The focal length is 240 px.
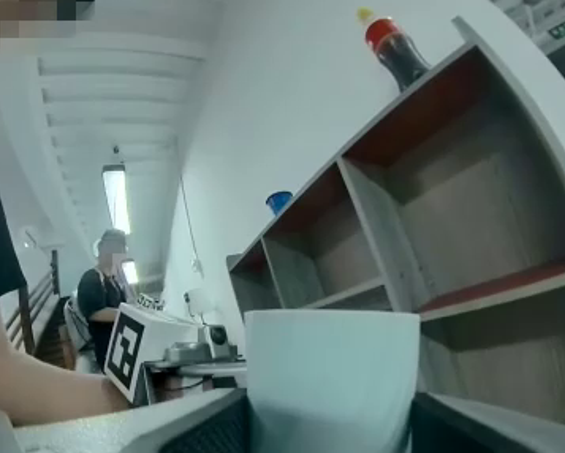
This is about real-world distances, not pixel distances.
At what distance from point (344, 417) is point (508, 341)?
0.380 m

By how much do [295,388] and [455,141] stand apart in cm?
42.3

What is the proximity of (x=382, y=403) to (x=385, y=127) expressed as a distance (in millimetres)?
351

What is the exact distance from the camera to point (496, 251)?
0.880ft

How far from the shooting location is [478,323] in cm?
28.2

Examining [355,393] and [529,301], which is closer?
[355,393]

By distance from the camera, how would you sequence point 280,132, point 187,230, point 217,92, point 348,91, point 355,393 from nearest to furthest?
point 355,393, point 348,91, point 280,132, point 217,92, point 187,230

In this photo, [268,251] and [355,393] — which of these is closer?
[355,393]

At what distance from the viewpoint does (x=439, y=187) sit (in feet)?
1.153

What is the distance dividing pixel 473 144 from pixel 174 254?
2750 mm

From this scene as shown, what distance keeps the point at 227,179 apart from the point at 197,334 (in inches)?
40.78

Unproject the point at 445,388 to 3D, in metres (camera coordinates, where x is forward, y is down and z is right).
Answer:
(0.260, 0.251, 0.251)

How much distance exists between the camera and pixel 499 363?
0.793 ft

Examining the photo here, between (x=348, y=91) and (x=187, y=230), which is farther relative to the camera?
(x=187, y=230)

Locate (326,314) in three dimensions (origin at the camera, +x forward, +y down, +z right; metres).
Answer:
(0.080, 0.031, 0.015)

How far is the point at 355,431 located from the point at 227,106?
1294 millimetres

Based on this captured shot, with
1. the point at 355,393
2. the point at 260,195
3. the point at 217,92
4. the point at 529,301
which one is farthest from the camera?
the point at 217,92

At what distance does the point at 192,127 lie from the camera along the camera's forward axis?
171.7 cm

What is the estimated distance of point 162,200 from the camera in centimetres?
299.4

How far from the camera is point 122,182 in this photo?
1.948 m

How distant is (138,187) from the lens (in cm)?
262.6

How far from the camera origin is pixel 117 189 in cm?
198.8

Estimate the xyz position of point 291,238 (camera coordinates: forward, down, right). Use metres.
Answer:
(0.647, 0.032, 0.025)
